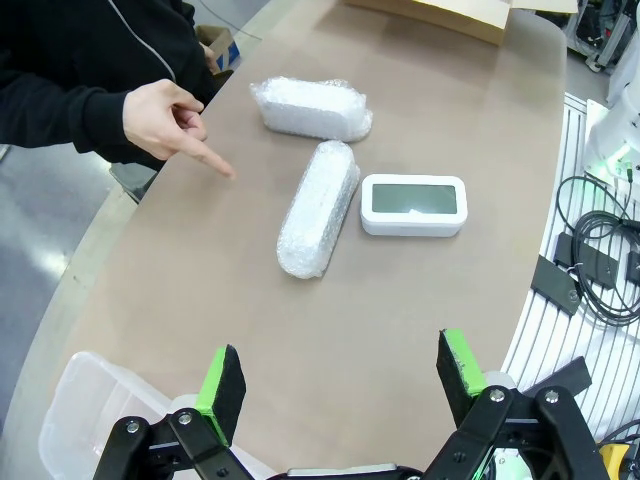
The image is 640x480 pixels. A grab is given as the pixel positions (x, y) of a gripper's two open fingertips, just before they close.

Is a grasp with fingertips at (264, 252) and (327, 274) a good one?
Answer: No

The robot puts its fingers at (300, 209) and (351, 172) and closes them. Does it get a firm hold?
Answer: No

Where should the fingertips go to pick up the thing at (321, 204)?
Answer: [[291, 192], [352, 211]]

